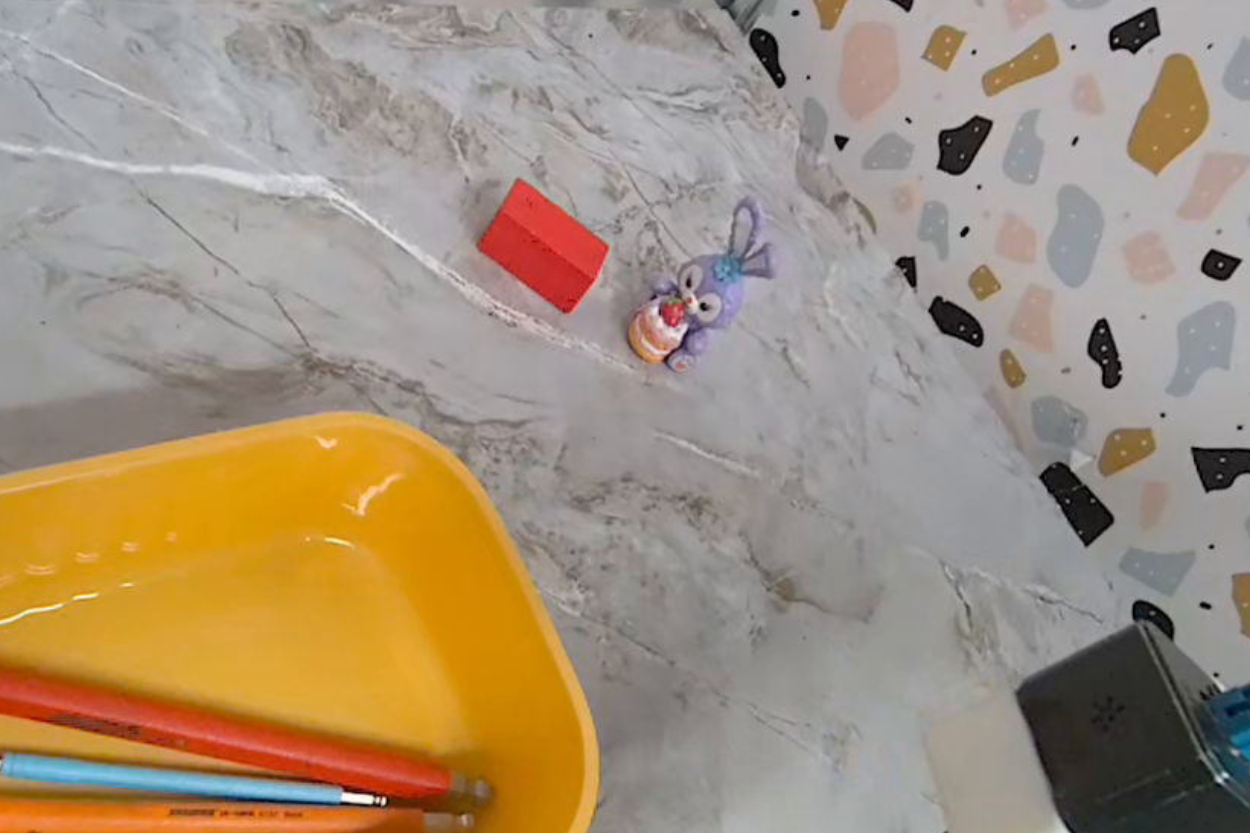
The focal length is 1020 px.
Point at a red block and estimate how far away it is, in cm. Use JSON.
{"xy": [542, 247], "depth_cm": 50.1}
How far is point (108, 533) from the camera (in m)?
0.34
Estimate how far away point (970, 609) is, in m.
0.57
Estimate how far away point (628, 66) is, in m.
0.65
